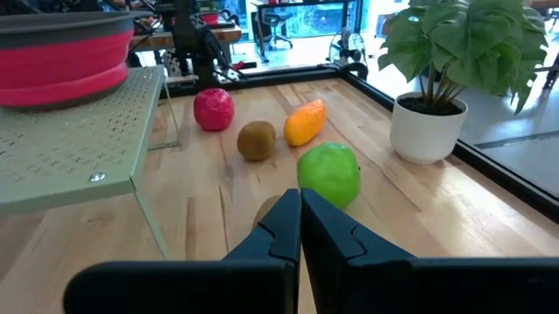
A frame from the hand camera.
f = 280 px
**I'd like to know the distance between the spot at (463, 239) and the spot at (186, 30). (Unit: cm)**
63.7 cm

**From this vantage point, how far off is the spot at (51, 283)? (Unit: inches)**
10.8 in

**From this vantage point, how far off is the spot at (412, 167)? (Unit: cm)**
41.5 cm

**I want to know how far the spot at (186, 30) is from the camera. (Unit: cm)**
63.1 cm

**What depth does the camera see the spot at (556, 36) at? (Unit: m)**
2.745 m

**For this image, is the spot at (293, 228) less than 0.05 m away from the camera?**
no

